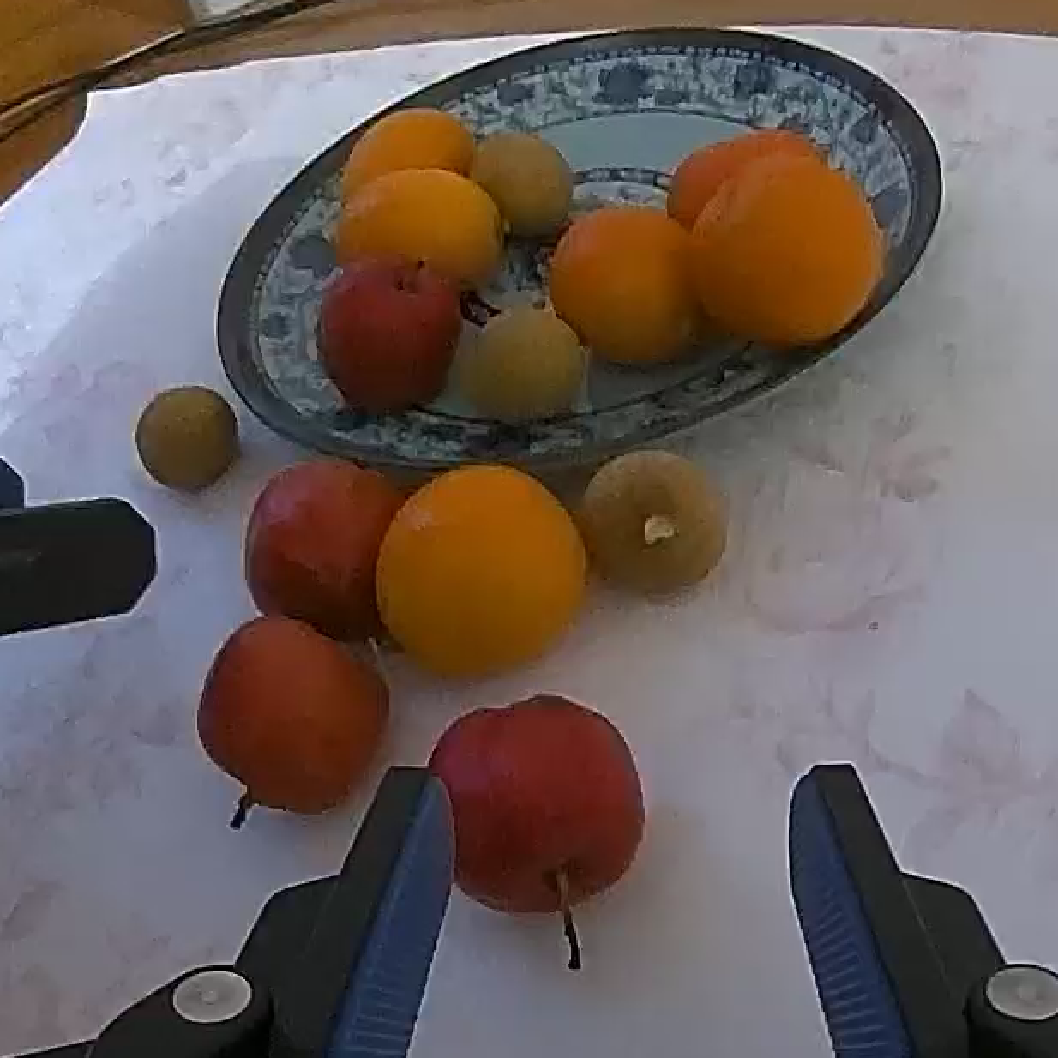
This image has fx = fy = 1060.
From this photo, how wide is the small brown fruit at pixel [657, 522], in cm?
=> approx. 2.4cm
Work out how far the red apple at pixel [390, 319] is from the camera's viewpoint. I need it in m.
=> approx. 0.208m
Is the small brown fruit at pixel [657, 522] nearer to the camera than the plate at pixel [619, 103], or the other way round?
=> the small brown fruit
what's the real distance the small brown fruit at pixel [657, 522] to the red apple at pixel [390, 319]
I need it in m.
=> approx. 0.074m
